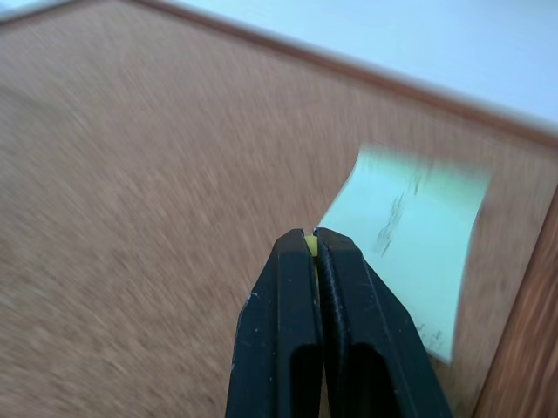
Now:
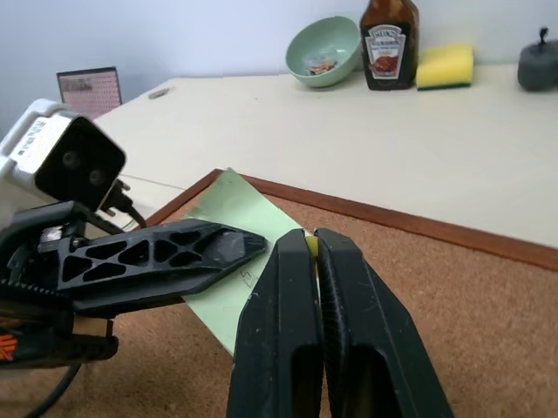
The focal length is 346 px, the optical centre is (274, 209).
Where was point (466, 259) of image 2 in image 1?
[359, 97]
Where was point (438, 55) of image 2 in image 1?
out of view
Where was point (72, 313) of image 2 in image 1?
out of view
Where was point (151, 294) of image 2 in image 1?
moved
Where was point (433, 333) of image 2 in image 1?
[298, 153]
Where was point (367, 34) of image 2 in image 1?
out of view
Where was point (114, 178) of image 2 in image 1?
out of view
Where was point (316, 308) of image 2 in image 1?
on the gripper
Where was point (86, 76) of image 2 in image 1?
out of view
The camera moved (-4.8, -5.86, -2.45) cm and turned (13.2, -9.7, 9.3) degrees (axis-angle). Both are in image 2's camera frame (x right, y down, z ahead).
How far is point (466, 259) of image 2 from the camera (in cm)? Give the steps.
Same point in image 1: (359, 97)
Lens distortion: small
With the camera's turn undone = (359, 97) rotated by (-13.2, 9.7, -9.3) degrees = (405, 160)
Parallax in y = 160 - 259 = -99 px
Pixels from centre = 160 - 209 = -49 px
Depth = (focal length * move down - pixels from centre * move ahead) / parallax = (346 * (-5.86) - (-49) * (-2.45)) / (-99) = (-2027.56 - 120.05) / (-99) = -2147.61 / (-99) = 21.7 cm
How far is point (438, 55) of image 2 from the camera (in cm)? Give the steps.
Same point in image 1: out of view, so can't triangulate
Depth ~ 46.0 cm
